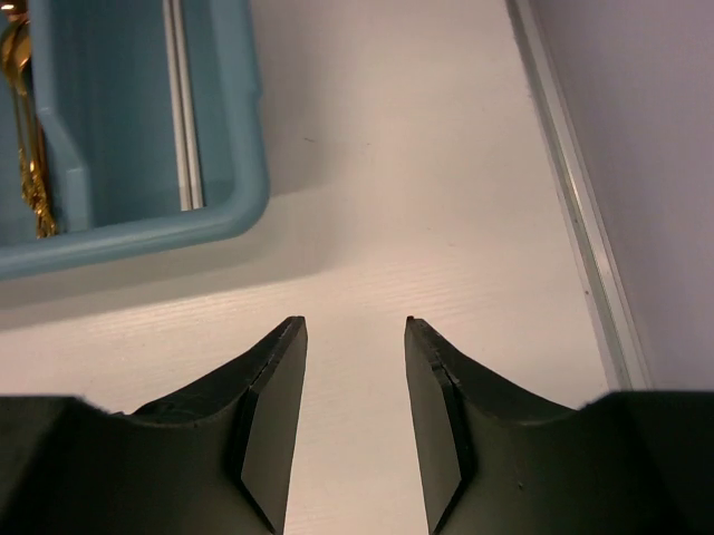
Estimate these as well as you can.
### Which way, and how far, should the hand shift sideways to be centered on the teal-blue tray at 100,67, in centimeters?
18.9cm to the left.

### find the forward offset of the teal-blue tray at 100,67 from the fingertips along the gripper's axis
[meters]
0.239m.

